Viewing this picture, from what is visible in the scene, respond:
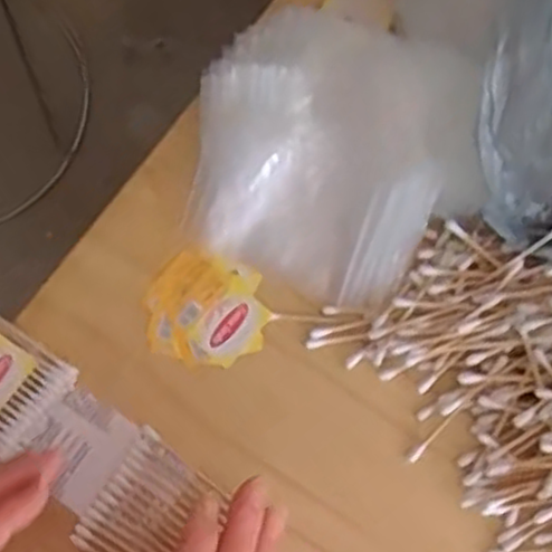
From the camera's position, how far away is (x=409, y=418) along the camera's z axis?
441 millimetres

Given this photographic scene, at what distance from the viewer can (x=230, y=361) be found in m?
0.444

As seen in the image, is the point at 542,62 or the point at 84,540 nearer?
the point at 542,62

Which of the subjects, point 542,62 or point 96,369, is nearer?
point 542,62

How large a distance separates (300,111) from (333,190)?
0.149ft

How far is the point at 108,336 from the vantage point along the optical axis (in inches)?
17.55

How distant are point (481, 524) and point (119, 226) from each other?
24.4 centimetres

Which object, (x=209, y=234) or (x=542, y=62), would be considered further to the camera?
(x=209, y=234)

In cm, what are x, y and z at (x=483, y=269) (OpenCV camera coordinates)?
(10.9, -0.3, 45.9)

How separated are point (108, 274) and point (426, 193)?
173 mm

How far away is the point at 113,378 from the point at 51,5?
2.349 ft

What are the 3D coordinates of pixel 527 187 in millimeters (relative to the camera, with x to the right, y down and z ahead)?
(118, -41, 411)

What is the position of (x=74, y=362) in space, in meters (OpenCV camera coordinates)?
(-0.107, 0.046, 0.440)

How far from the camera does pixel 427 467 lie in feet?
1.428

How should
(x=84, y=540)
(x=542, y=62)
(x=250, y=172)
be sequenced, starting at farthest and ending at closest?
(x=250, y=172) → (x=84, y=540) → (x=542, y=62)

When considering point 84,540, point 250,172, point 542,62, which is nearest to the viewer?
point 542,62

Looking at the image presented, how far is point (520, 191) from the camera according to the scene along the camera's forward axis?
41.5 centimetres

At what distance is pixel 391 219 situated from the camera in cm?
44.6

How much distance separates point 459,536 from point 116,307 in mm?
211

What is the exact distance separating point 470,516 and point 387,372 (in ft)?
0.270

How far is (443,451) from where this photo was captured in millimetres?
438

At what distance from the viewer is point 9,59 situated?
3.258ft

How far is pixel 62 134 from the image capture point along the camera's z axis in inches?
38.77
